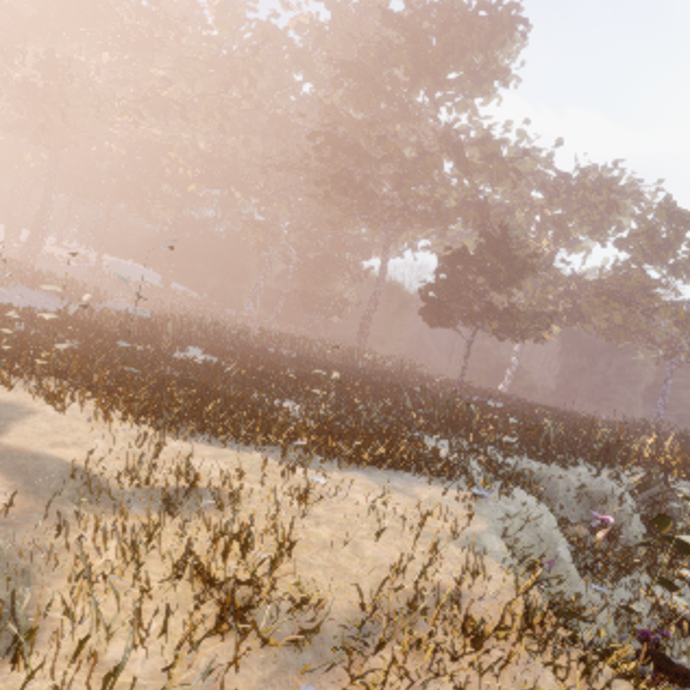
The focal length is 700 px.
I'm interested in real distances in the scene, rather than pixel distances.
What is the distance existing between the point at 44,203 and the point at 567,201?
41.8 m

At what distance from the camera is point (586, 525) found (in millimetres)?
15645

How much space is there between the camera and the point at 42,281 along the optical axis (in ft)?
135

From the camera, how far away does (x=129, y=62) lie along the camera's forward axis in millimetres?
52477

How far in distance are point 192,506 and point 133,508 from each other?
2.25 ft

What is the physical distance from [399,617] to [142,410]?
20.2 feet

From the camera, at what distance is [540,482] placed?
16309 millimetres

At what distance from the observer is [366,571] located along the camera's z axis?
22.9ft

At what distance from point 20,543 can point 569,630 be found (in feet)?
17.6

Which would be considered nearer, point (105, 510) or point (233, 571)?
point (233, 571)

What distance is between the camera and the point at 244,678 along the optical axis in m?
4.96

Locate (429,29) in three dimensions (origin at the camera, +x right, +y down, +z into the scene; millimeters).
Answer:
(5457, -21072, 47554)

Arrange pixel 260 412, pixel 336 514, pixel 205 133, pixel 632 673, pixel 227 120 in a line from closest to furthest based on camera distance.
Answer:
pixel 632 673 → pixel 336 514 → pixel 260 412 → pixel 227 120 → pixel 205 133

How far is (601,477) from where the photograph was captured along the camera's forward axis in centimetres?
1689

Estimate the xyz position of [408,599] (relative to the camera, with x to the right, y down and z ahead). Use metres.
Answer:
(0.55, 2.32, 6.34)

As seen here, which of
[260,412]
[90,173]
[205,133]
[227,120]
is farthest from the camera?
[90,173]

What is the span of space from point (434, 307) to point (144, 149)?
1785 inches

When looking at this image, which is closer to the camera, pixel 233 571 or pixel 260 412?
pixel 233 571

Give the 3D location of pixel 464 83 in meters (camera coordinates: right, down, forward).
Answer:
(8.19, -18.34, 50.14)

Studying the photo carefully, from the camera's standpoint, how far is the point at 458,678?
574 centimetres

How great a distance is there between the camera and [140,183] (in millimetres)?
78358

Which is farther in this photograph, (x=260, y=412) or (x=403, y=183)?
(x=403, y=183)

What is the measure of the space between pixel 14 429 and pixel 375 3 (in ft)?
224
